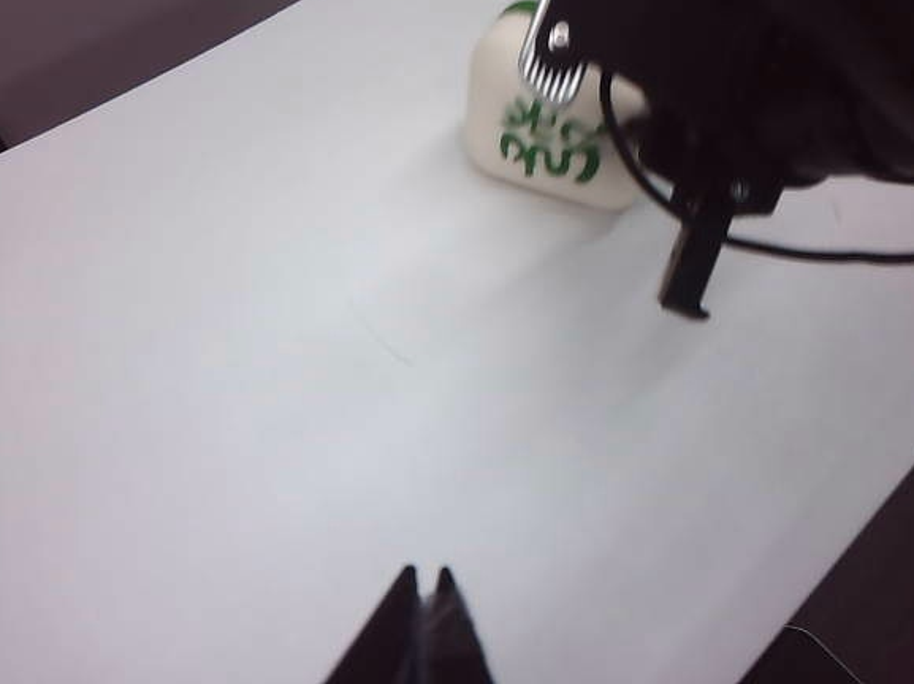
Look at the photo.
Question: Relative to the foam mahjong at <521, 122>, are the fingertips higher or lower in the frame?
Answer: Lower.

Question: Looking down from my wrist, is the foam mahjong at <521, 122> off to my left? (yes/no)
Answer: No.

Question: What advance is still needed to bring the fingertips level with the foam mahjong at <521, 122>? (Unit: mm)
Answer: 283 mm.

